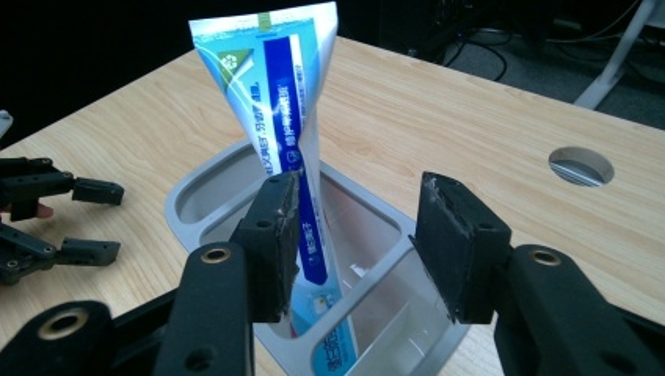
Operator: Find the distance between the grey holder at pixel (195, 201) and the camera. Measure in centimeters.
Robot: 18.5
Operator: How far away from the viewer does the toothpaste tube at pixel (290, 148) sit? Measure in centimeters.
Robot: 13.4
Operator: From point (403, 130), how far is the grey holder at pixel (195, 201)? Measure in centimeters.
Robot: 23.6
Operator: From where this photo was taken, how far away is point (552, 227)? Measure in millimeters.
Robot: 262
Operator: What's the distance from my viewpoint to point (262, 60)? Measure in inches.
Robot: 5.2
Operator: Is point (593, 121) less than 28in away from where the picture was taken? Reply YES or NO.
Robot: YES
